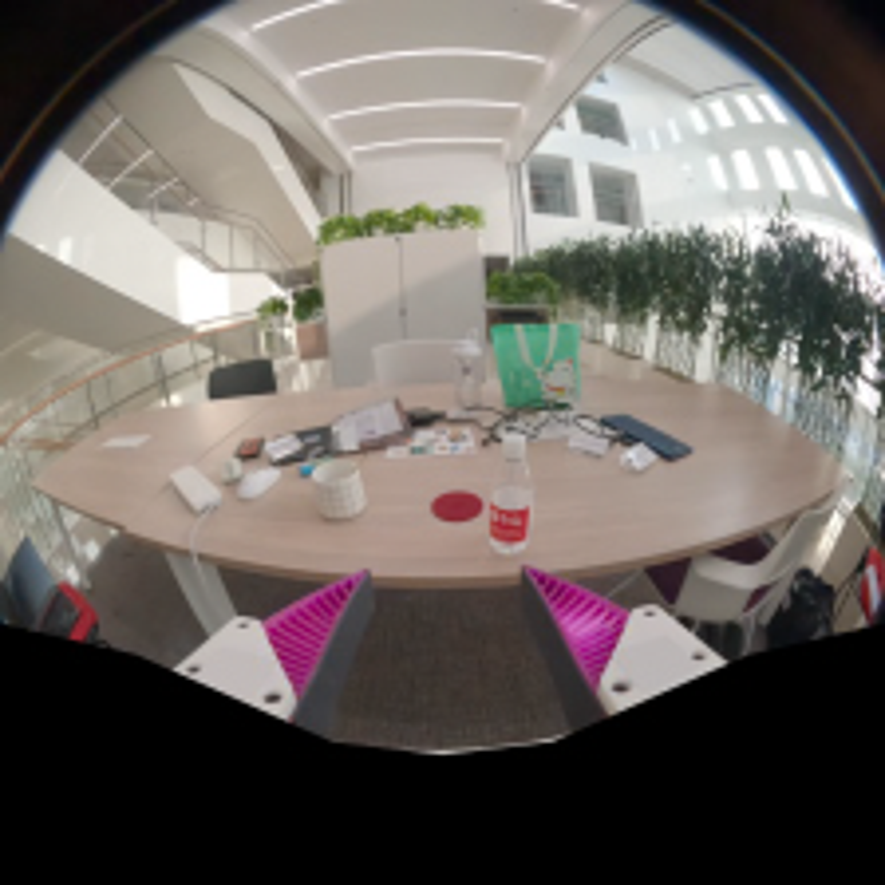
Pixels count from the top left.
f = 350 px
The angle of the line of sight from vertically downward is 65 deg.
